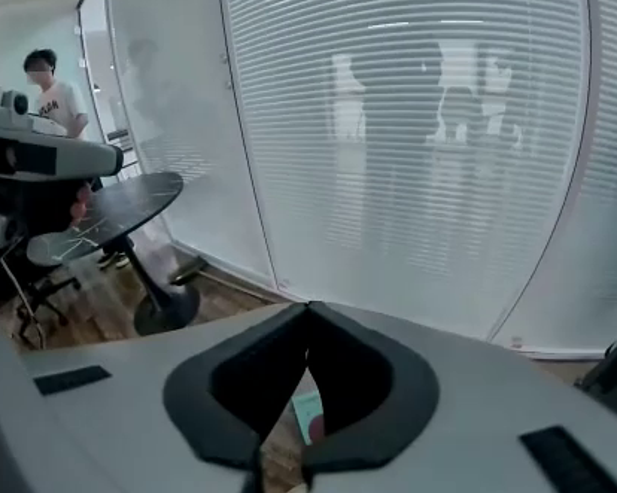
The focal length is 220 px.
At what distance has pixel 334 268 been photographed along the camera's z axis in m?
1.048

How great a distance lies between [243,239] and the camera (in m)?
1.261

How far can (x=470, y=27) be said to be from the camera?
11.92 inches

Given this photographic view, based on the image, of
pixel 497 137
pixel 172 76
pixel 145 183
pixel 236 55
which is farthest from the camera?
pixel 145 183

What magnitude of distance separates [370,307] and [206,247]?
1181 mm

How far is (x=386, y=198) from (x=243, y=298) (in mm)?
1032

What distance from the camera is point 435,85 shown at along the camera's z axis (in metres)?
0.438

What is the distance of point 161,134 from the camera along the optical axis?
3.569 ft

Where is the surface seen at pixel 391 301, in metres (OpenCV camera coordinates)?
(0.366, 0.256, 0.996)

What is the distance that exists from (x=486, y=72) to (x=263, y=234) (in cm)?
109.8

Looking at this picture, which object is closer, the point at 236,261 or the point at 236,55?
the point at 236,55

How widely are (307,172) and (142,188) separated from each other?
868 millimetres

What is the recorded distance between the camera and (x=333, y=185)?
0.780m

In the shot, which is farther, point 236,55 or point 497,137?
point 236,55

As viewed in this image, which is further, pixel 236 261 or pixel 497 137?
pixel 236 261

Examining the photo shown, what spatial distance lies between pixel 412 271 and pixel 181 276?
142.6 centimetres

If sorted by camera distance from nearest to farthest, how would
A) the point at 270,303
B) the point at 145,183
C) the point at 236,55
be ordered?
the point at 236,55 → the point at 145,183 → the point at 270,303

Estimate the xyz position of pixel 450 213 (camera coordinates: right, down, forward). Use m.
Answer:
(0.453, -0.087, 0.641)

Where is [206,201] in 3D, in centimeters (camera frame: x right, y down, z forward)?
(-59.9, -24.3, 123.6)

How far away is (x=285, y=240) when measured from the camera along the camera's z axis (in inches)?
43.08

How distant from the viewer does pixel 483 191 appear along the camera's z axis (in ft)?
1.806

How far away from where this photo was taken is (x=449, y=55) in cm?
37.4

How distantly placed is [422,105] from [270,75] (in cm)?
50.6
